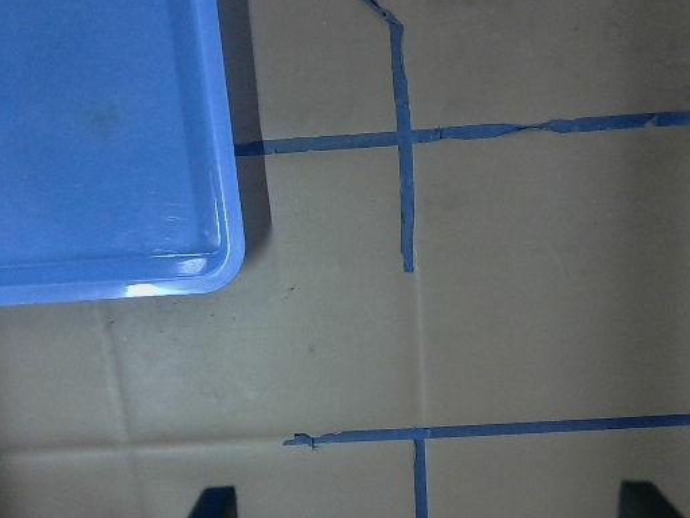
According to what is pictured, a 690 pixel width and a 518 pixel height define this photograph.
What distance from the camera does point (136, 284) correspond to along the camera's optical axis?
0.465 m

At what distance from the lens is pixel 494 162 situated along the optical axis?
1.499 ft

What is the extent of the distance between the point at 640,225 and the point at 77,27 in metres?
0.435

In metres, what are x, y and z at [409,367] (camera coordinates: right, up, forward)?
(0.052, -0.088, 0.499)

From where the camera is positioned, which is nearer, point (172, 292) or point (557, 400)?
point (172, 292)

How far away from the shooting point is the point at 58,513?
1.827ft

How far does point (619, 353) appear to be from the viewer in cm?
48.4

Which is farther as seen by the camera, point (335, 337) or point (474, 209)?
point (335, 337)

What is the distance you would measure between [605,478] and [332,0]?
17.08 inches

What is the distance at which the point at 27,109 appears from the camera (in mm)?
474

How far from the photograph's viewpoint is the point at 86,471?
0.544 metres

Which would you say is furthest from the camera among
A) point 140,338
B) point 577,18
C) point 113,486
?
point 113,486

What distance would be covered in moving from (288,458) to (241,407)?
0.060 metres

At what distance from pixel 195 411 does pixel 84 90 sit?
0.263 metres

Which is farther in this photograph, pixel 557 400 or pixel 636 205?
pixel 557 400

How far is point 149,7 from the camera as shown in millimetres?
451

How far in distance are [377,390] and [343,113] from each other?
220 millimetres

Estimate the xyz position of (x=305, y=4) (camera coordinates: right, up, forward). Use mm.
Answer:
(-27, 177, 442)

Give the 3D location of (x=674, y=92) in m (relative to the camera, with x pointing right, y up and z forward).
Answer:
(0.235, 0.119, 0.436)

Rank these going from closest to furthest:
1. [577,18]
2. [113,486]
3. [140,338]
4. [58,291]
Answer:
1. [577,18]
2. [58,291]
3. [140,338]
4. [113,486]

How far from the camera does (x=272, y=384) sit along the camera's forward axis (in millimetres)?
512

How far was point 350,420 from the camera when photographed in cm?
51.4

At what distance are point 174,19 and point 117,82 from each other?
0.203 ft
